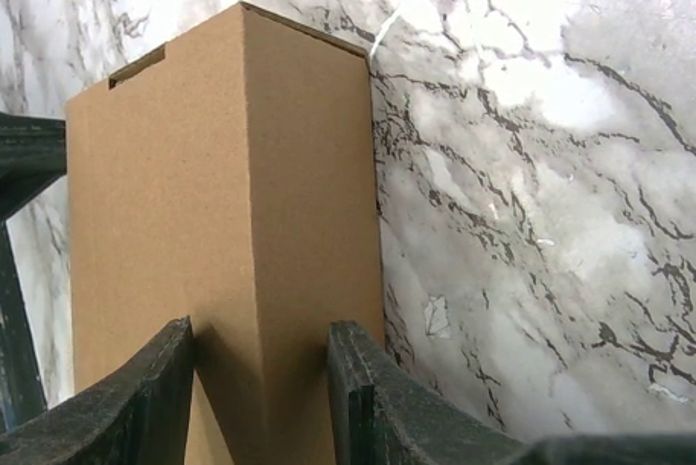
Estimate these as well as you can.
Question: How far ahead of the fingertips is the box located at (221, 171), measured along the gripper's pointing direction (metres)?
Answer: 0.026 metres

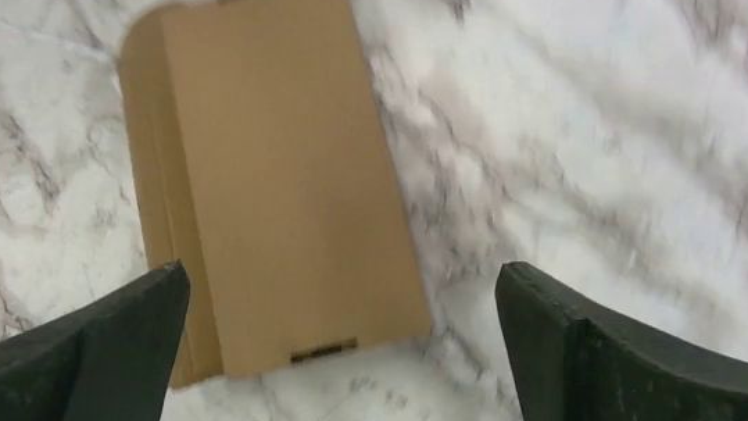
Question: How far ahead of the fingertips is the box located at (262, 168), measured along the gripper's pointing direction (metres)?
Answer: 0.090 metres

